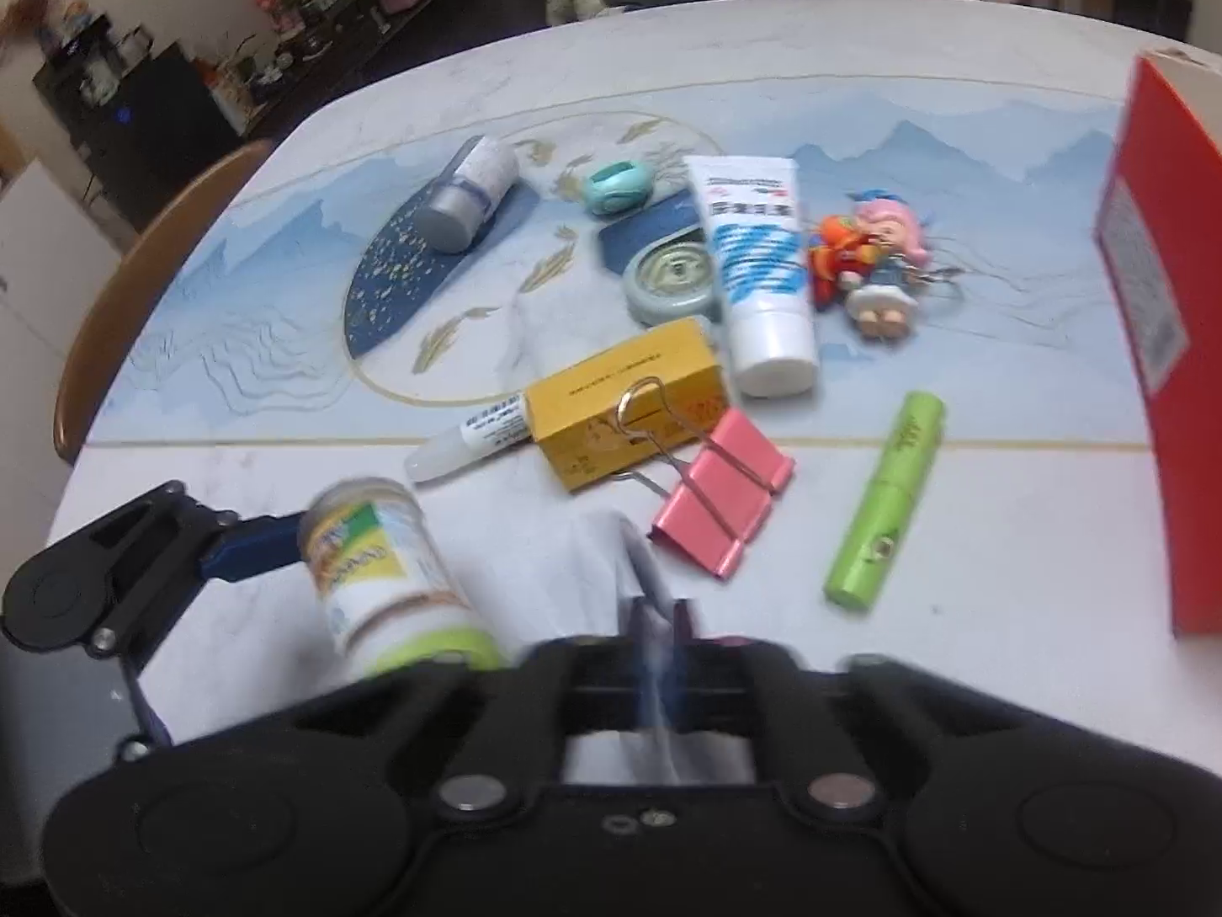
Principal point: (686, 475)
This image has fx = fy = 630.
1. xyz of the silver-capped jar relative to the camera, in cm, axes x right, y up, z backward.
(-10.8, 15.1, -31.6)
2. Estimate the camera-relative 3D coordinates of the small glue tube. Units: cm. Axes: x right, y up, z backward.
(-7.7, 0.9, -24.9)
